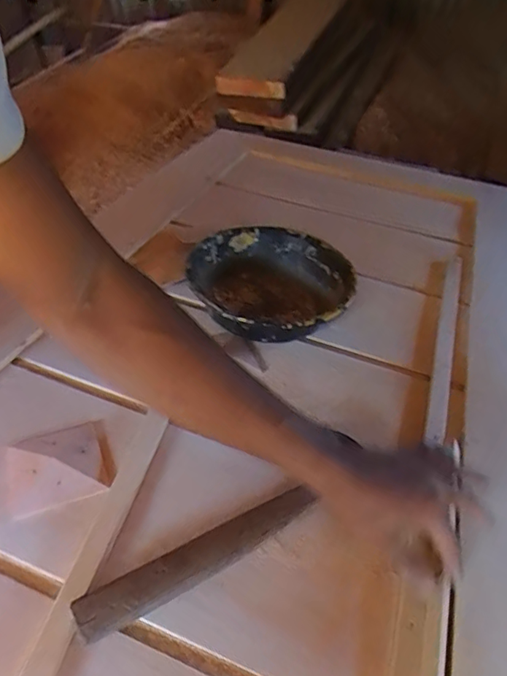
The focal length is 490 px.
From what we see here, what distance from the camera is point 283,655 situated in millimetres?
401

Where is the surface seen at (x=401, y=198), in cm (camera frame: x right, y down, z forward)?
(32.9, -31.0, 107.9)

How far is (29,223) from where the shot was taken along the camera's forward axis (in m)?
0.320

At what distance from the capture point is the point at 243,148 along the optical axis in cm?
129.4

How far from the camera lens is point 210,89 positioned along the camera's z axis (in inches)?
89.18

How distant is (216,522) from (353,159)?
3.020ft

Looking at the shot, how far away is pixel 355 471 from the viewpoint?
406 mm

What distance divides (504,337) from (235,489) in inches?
19.26

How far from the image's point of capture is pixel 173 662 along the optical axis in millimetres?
388

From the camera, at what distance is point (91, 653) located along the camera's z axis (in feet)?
1.261

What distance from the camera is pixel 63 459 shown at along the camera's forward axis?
1.652ft

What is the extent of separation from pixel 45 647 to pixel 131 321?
27.0 cm

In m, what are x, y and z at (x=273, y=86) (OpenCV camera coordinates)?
(0.070, -0.886, 1.712)

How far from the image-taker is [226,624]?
1.361 ft

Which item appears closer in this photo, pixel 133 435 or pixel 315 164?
pixel 133 435

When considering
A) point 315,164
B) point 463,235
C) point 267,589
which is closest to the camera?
point 267,589

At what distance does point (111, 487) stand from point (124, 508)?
1.01 inches

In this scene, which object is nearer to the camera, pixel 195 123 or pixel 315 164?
pixel 315 164

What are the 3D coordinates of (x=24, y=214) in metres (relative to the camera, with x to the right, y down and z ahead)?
(-0.150, -0.081, 0.317)

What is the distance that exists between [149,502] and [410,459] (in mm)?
259

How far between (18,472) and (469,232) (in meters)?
0.902

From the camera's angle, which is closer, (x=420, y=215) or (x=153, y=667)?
(x=153, y=667)

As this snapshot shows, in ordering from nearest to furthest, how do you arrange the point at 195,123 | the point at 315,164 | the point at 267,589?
the point at 267,589, the point at 315,164, the point at 195,123
